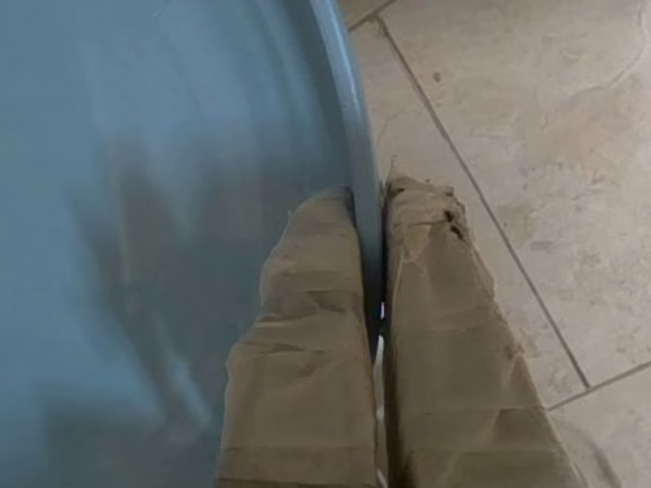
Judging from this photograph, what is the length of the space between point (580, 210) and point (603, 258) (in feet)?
0.128

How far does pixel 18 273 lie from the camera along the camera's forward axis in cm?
18.3

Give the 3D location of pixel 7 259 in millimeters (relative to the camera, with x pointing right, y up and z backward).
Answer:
(-71, -3, -183)

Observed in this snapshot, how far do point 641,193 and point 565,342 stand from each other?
0.122 meters

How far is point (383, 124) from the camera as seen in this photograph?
65.6 cm

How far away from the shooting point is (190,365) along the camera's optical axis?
173 millimetres

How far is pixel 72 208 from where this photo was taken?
6.92 inches

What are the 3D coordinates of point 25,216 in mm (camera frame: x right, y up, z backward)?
(-65, 6, -180)

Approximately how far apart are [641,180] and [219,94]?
511mm

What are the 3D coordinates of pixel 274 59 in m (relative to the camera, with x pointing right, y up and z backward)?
(-0.009, 0.033, -0.149)

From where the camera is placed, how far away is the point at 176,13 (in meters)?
0.156

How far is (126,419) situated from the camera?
182 millimetres

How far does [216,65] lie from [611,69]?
51.0 cm

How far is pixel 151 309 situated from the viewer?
17.4 cm

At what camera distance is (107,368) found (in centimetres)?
18.2

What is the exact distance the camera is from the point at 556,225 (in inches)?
24.61
